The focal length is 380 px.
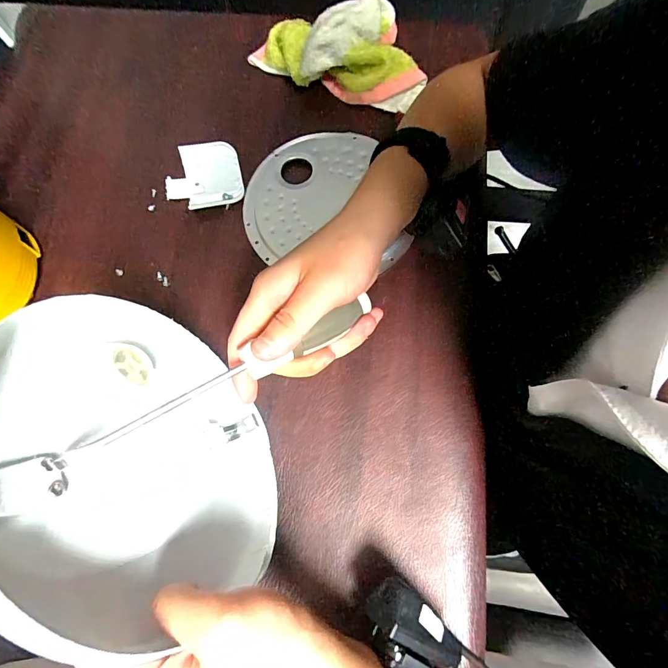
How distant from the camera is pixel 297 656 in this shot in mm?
200

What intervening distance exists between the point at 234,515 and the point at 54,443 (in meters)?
0.131

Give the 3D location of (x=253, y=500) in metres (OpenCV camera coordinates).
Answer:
(-0.062, 0.129, 0.295)

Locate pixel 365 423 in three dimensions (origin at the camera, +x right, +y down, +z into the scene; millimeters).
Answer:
(28, 80, 338)

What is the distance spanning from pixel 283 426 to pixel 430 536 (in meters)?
0.152

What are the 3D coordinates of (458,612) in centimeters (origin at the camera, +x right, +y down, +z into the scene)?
(9.7, 21.7, 29.3)

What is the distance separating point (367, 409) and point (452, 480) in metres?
0.093

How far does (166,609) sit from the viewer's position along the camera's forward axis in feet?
0.607

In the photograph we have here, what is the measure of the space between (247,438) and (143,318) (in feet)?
0.416

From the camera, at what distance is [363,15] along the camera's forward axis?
0.414 metres

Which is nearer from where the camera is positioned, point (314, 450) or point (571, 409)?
point (571, 409)

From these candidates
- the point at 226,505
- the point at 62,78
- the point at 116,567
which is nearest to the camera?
the point at 116,567

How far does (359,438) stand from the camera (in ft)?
1.097

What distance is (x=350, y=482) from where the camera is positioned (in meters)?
0.324

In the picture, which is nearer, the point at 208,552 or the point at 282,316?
the point at 282,316

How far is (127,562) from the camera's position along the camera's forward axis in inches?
8.35

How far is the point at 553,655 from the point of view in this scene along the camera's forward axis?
0.370 meters

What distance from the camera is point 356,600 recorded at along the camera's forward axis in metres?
0.296

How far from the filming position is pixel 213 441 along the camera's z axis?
0.305 m

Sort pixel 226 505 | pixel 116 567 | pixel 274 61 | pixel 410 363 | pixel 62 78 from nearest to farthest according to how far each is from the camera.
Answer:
pixel 116 567 → pixel 226 505 → pixel 410 363 → pixel 274 61 → pixel 62 78

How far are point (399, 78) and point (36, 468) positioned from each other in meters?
0.471

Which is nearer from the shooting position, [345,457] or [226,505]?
[226,505]

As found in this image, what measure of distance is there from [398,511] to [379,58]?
0.449m
